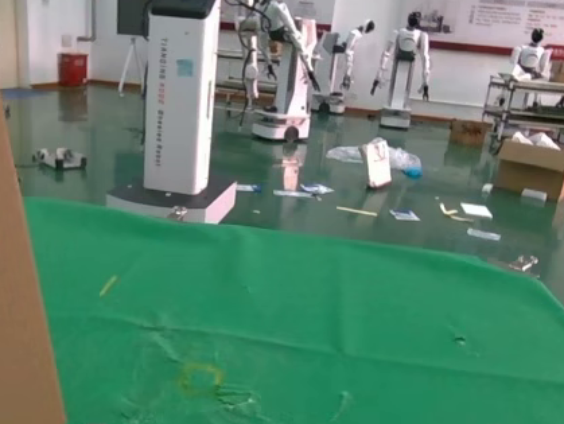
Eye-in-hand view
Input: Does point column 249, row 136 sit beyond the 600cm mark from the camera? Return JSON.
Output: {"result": false}
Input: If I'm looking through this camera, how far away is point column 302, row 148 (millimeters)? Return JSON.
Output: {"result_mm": 4502}
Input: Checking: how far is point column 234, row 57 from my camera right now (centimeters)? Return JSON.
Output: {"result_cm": 543.9}
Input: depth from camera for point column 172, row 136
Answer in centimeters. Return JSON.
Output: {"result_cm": 244.2}
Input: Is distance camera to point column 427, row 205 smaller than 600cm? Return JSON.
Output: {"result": true}
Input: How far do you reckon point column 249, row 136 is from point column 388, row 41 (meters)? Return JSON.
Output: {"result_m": 2.141}
